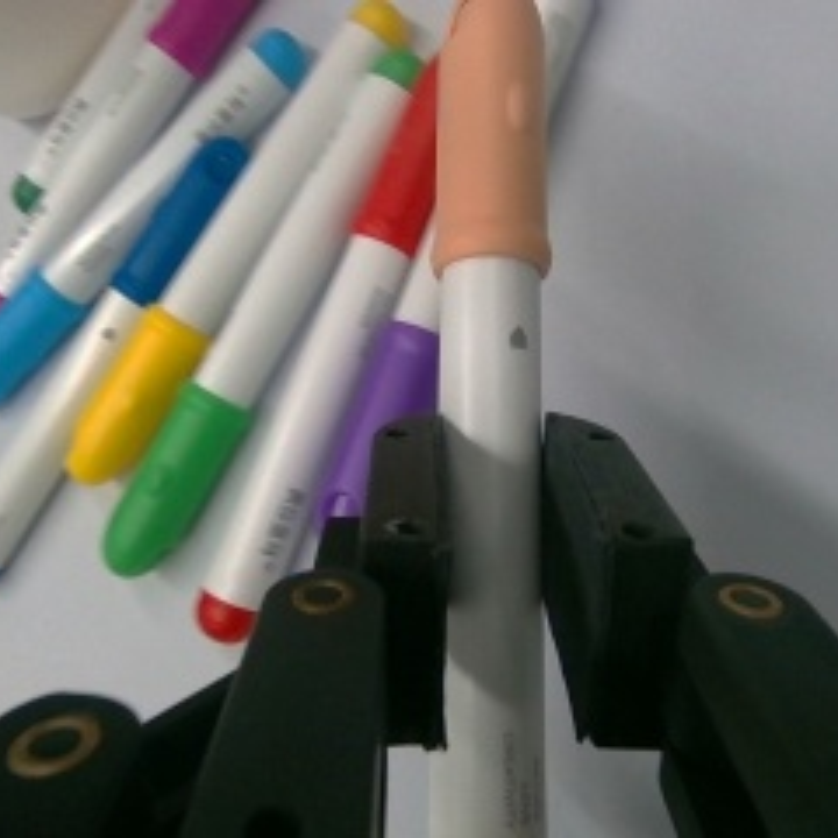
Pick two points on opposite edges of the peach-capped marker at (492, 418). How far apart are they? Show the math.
Physical size ≈ 1.2 cm
Endpoints: (444, 418), (538, 419)
Apparent size = sqrt((538 - 444)^2 + (419 - 418)^2) = 94 px
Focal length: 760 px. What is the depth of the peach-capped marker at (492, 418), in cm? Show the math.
Distance from the camera = focal length * physical size / apparent size = 760 * 1.2 / 94 = 9.7 cm
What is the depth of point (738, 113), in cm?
15.0
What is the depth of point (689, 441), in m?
0.141
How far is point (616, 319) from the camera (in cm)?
15.1
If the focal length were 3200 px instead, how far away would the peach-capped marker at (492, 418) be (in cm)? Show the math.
Distance from the camera = focal length * physical size / apparent size = 3200 * 1.2 / 94 = 40.9 cm
